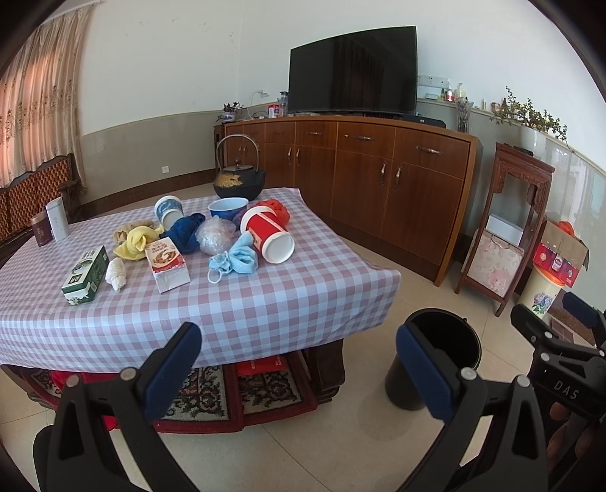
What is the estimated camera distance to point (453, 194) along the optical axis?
845 mm

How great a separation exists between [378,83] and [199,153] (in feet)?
7.463

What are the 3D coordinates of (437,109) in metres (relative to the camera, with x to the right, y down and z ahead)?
(0.869, -0.919, 1.010)

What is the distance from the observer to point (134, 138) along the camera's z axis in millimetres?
1908

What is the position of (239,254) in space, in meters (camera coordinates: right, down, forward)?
(-0.084, -0.005, 0.338)

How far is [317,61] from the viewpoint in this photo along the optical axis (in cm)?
133.9

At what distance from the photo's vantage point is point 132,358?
0.259 metres

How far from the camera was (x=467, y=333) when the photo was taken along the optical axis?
492 mm

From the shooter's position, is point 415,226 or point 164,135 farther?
point 164,135

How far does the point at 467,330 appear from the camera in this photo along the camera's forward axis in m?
0.495

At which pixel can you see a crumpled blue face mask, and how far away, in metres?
(231, 261), 0.325 metres

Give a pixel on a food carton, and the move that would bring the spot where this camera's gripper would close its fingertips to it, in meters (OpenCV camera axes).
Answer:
[168,261], offset (-0.186, -0.030, 0.170)

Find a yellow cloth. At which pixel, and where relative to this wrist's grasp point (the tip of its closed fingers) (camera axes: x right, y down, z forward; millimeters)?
(136, 240), offset (-270, -65, 193)

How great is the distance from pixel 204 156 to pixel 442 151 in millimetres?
2690

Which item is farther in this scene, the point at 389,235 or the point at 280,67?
the point at 280,67

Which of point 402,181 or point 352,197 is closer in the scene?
point 402,181

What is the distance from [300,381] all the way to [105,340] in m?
0.460

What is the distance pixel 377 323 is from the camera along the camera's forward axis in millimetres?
412

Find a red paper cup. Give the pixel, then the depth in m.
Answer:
(267,237), 0.331 m

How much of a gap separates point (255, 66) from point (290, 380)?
3.051m

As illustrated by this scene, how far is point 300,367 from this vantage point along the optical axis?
0.572 meters

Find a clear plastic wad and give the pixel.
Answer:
(214,237)

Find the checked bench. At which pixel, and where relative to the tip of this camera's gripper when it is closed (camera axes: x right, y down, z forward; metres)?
(265,303), offset (-0.040, 0.024, 0.166)
